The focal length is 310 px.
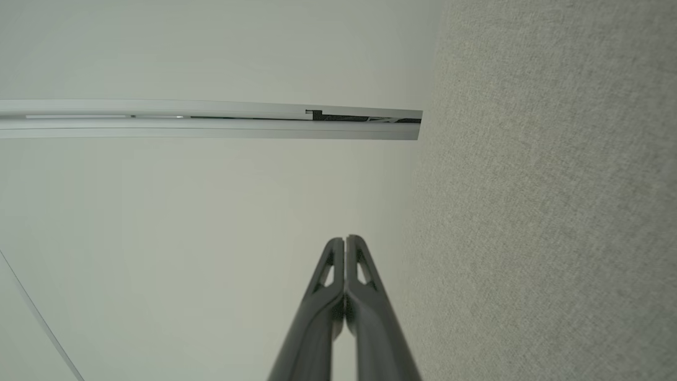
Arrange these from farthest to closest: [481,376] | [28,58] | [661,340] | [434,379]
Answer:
[28,58]
[434,379]
[481,376]
[661,340]

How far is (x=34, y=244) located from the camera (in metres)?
0.593

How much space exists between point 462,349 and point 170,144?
1.697 feet

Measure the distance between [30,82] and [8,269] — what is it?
1.421 feet

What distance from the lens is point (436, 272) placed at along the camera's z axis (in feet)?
0.954

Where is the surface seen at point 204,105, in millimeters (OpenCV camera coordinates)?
(-214, -135, 486)

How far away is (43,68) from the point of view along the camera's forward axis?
44.2 centimetres

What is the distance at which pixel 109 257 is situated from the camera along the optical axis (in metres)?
0.618

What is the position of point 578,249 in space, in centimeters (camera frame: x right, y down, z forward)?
(11.4, 2.8, 14.1)

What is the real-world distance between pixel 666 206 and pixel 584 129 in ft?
0.158

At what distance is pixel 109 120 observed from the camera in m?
0.478

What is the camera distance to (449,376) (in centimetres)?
26.3

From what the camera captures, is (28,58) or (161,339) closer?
(28,58)

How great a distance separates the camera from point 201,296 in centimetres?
68.6

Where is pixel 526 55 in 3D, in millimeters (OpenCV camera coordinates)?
(112, -80, 177)

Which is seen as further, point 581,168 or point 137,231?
point 137,231

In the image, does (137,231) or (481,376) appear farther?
(137,231)

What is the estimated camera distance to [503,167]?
19.7 centimetres

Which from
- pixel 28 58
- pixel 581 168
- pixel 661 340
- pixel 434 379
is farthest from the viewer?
pixel 28 58

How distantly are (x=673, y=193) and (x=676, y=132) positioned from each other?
0.022 metres

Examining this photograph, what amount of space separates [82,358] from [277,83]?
883 mm

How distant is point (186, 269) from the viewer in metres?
0.647

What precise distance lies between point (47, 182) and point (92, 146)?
0.128 meters
